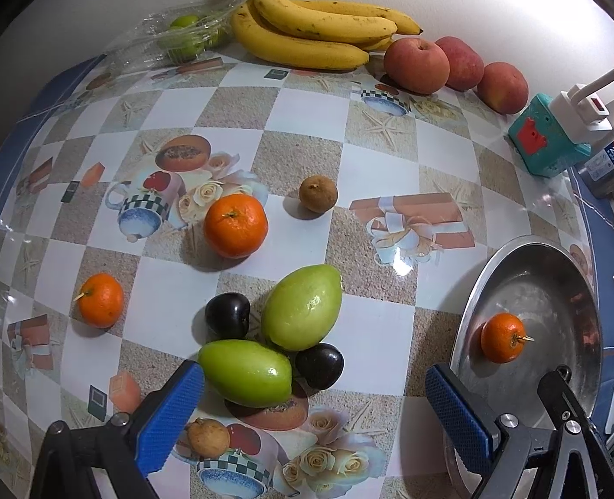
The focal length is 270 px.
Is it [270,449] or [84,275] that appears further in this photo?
[84,275]

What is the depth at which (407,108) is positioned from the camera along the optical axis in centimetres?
23.2

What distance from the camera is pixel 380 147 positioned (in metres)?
0.210

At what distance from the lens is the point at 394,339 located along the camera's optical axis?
0.524 ft

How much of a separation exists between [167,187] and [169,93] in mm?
135

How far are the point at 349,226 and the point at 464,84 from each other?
0.270m

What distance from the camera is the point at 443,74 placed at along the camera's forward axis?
8.31 inches

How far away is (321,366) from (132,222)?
175 mm

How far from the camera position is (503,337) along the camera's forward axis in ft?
0.446

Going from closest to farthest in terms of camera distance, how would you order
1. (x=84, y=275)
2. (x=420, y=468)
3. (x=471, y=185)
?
(x=420, y=468)
(x=84, y=275)
(x=471, y=185)

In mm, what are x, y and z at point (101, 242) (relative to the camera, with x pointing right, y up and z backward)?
(-168, 12, -171)

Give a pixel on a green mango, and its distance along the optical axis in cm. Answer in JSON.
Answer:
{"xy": [245, 372], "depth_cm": 12.0}

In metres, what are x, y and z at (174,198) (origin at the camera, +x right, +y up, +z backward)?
(-0.101, 0.042, -0.185)

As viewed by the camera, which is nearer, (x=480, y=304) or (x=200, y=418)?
(x=200, y=418)

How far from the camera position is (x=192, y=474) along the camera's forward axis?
0.118 metres

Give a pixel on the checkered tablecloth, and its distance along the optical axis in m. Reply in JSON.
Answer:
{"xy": [377, 326], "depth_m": 0.162}

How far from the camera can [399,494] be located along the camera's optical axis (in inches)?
4.70

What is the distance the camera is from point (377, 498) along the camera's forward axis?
4.65 inches

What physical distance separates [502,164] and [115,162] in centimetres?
39.2
